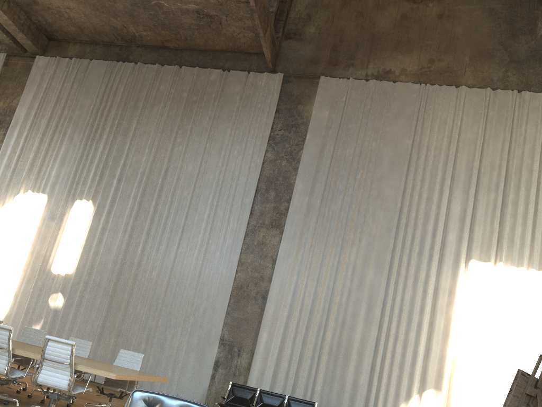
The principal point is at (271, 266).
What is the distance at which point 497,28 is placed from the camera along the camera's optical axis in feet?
37.8

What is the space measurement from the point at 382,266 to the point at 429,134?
3.42m

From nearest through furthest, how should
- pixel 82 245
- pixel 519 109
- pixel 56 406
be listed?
pixel 56 406 → pixel 519 109 → pixel 82 245

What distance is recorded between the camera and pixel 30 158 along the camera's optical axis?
509 inches

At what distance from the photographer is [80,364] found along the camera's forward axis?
5809mm

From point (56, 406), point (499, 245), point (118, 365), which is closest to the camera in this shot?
point (56, 406)

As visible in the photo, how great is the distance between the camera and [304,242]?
10.9 m

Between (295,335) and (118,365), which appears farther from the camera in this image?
(295,335)

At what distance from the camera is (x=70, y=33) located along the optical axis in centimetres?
1364

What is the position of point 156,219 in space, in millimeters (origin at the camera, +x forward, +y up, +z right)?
(11793, 1185, -2905)

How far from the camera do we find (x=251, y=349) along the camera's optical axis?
34.7 ft

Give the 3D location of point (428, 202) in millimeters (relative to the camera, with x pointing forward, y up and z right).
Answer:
(10531, 1442, 3565)

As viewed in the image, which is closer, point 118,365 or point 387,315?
point 118,365

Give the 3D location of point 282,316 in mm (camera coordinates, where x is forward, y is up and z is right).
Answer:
(10483, -1129, 256)

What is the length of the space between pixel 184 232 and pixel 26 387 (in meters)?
5.10

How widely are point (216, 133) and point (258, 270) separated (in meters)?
3.84

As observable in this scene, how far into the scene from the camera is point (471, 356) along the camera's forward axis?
954 cm

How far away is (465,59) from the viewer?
11465 millimetres

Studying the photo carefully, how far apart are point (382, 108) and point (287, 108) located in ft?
7.92

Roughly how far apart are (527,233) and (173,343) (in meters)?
8.17

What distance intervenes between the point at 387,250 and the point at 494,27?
6389 mm

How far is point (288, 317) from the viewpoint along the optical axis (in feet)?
34.3

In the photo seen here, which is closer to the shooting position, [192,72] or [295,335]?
[295,335]
